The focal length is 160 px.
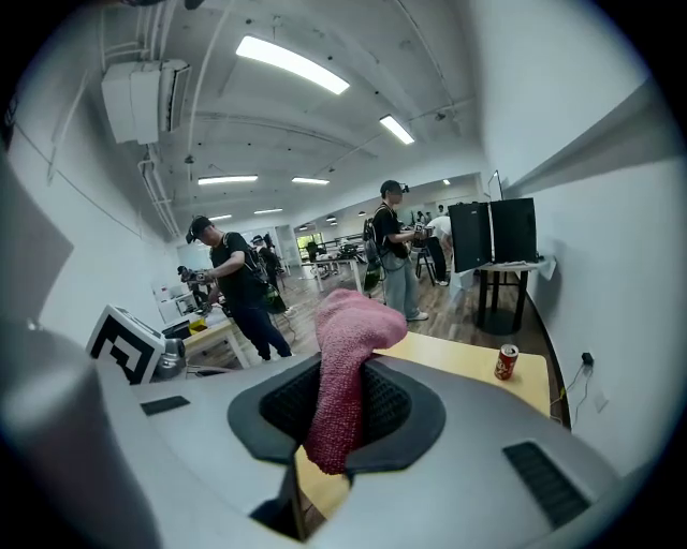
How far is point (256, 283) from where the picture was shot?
1.242 meters

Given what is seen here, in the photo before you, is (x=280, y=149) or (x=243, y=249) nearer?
(x=243, y=249)

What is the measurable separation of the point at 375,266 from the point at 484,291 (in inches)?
45.53

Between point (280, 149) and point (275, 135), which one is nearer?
point (275, 135)

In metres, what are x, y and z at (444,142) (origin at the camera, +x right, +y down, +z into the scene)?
(2.534, -3.183, 2.959)

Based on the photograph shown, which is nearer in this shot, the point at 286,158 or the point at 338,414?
the point at 338,414

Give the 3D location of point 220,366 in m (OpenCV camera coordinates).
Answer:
(-1.564, 1.229, 1.624)

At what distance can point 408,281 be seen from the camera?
173.8 cm

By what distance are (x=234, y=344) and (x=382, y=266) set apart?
1.519 m

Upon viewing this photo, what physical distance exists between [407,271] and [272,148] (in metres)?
3.971

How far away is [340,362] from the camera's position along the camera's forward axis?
81mm

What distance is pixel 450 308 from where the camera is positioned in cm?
184.5

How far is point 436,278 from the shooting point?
107.07 inches

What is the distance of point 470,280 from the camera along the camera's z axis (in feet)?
5.677

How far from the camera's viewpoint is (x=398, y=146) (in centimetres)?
369.2

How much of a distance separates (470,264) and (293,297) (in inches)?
140.46

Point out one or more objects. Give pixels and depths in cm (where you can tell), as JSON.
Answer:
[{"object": "pink towel", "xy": [345, 369], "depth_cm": 7.9}, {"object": "can", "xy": [507, 362]}]

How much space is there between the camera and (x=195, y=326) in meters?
0.950
